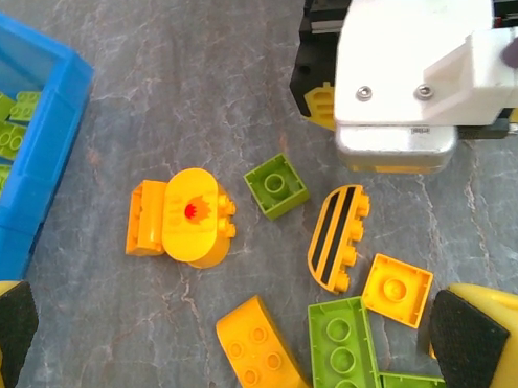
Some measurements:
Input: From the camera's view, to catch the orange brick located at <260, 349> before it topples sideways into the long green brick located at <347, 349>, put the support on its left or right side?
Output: Right.
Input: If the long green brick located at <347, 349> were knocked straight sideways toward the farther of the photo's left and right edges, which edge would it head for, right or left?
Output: Left.
